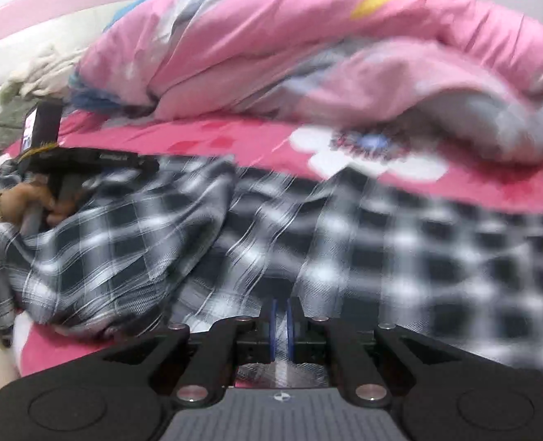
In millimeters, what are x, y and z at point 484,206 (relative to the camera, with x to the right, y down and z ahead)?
(253, -20, 304)

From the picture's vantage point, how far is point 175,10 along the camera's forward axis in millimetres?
471

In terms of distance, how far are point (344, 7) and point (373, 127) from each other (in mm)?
218

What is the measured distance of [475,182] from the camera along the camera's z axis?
34.4 centimetres

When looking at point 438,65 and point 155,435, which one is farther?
point 438,65

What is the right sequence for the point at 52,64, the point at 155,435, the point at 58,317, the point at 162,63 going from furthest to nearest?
the point at 52,64 → the point at 162,63 → the point at 58,317 → the point at 155,435

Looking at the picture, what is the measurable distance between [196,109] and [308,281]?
0.505m

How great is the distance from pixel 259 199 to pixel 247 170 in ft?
0.236

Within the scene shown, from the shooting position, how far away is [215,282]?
23.6 centimetres

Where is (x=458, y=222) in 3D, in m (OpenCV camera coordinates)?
(0.191, 0.001, 0.275)

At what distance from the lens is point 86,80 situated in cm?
58.6

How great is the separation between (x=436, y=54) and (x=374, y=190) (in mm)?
248

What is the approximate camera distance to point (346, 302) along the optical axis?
0.211 meters

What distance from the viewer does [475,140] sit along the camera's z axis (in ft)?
1.187

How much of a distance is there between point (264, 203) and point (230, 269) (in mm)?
96

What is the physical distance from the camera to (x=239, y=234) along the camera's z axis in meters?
0.279

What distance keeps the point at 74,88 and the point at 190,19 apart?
1.200 ft

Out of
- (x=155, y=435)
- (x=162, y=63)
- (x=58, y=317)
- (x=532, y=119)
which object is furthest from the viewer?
(x=162, y=63)

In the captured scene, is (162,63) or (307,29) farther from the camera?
(162,63)

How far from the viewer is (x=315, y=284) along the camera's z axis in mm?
226

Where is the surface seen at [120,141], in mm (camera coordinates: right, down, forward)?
(-313, -166, 570)

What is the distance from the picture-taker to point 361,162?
1.308 ft
